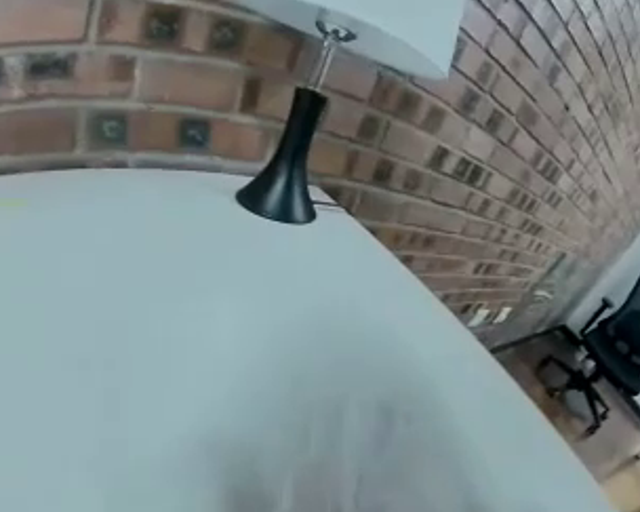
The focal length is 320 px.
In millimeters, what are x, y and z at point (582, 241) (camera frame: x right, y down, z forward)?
(1270, -161, 1347)

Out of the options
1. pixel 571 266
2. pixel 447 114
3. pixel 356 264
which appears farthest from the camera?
pixel 571 266

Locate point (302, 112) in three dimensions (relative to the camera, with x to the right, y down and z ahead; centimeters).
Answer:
(-1.9, -14.9, 34.1)

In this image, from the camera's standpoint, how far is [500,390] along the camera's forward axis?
22.7 centimetres

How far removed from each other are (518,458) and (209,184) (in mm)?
419

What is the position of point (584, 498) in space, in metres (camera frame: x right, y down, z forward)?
(0.206, 0.167, 0.148)

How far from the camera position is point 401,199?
2.099 ft

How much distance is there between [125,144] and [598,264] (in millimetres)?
2597

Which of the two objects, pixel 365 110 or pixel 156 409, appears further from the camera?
pixel 365 110

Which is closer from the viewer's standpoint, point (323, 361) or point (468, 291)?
point (323, 361)

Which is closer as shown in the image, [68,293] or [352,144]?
[68,293]

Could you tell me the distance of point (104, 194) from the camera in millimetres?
303

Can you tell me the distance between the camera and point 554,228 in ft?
3.566

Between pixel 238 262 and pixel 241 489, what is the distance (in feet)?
0.605

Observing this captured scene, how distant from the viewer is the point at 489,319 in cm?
128.4

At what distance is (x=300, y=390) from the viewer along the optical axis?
0.166 meters

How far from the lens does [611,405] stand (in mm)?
1836

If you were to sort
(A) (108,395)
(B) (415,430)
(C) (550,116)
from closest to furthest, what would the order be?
(A) (108,395) < (B) (415,430) < (C) (550,116)

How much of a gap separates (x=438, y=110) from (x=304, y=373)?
0.547 metres

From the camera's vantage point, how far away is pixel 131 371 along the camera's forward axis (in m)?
0.144

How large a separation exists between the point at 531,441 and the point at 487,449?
57mm

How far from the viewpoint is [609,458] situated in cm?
131.2

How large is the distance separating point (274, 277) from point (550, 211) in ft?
3.636
